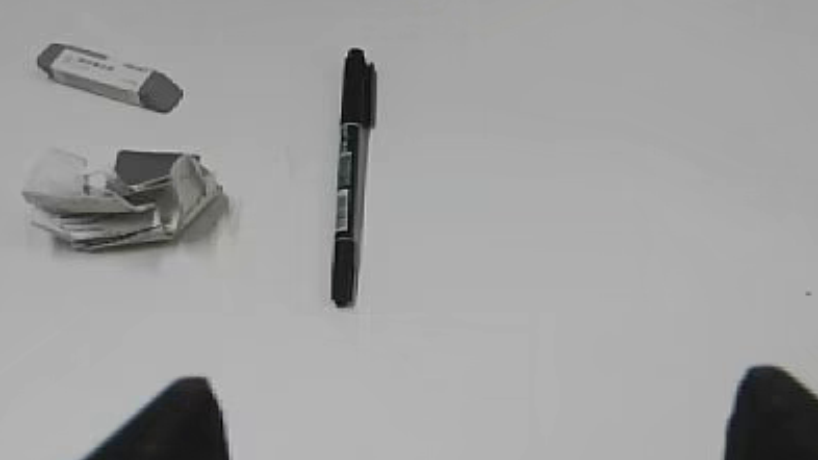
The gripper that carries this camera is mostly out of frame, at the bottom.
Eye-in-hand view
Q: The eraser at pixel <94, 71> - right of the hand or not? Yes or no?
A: no
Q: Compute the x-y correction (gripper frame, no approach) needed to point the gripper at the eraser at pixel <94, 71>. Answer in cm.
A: The gripper should go 16.5cm left and 4.7cm down.
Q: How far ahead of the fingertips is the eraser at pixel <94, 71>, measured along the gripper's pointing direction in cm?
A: Around 35.0cm forward.
